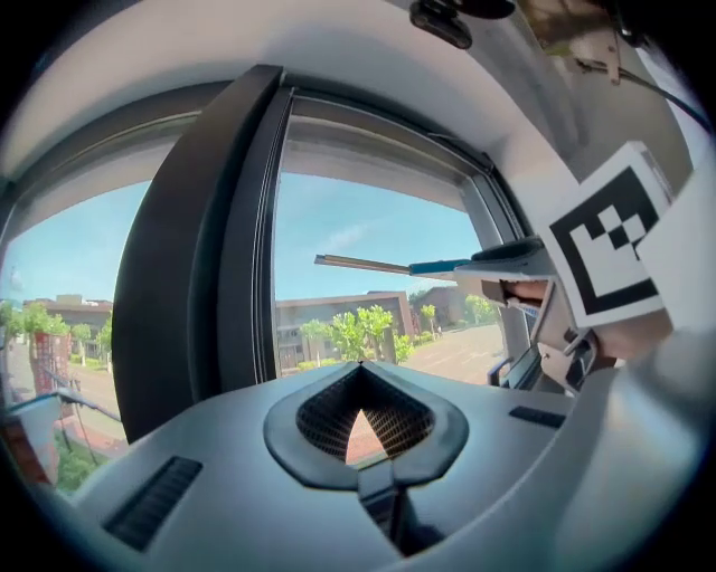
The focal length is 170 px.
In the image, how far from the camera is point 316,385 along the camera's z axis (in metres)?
0.075

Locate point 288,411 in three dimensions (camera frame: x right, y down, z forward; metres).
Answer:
(-0.027, 0.050, 0.054)

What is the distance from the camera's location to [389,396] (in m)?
0.076

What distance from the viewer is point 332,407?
7.7 cm

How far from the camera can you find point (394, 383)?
75 mm

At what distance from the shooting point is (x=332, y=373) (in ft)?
0.289

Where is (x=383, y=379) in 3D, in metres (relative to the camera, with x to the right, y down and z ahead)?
(0.013, 0.050, 0.081)

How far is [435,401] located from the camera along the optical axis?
0.058 meters

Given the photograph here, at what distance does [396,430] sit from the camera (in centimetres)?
7.2

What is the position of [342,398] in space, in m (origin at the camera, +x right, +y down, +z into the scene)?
(-0.008, 0.064, 0.085)

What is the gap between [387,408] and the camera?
78 millimetres

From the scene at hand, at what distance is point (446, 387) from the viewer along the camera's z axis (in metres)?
0.067
